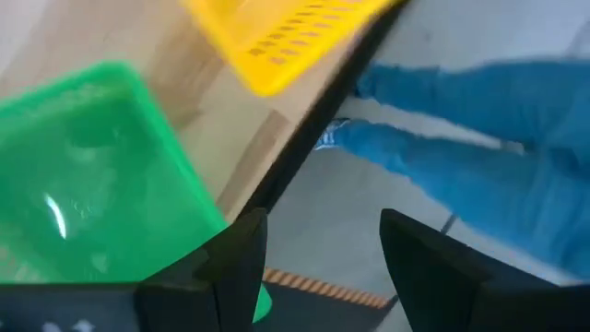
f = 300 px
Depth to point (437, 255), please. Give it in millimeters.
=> 70 millimeters.
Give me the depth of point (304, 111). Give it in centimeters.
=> 22.4 centimeters.
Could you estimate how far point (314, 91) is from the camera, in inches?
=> 8.7 inches.
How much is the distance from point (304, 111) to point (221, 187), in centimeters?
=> 8.3 centimeters.
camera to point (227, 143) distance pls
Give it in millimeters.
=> 207 millimeters.
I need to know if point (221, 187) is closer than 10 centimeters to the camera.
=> No.
